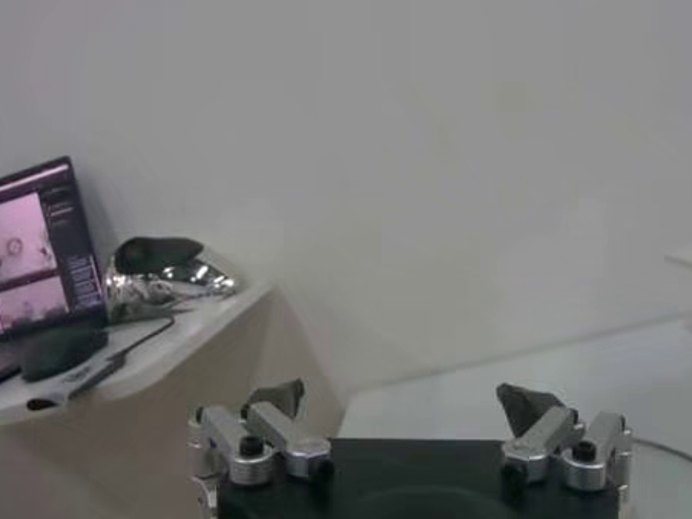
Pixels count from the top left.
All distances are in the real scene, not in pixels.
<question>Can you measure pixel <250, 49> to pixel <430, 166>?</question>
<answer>28.7 cm</answer>
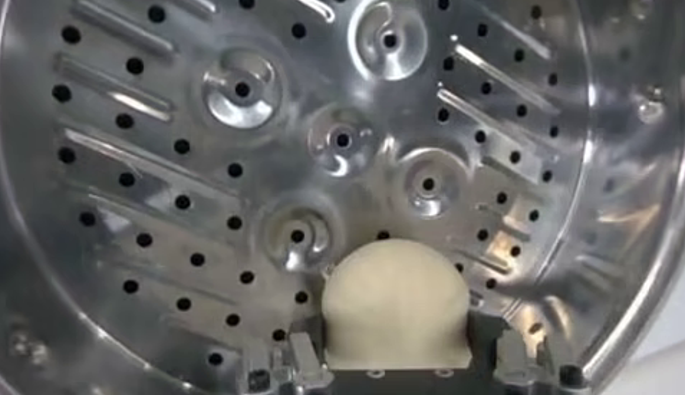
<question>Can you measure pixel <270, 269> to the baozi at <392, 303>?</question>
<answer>6.5 cm</answer>
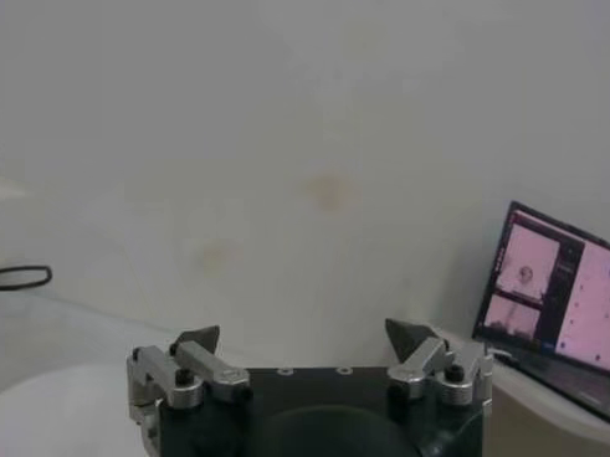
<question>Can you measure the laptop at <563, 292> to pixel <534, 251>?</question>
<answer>10.0 cm</answer>
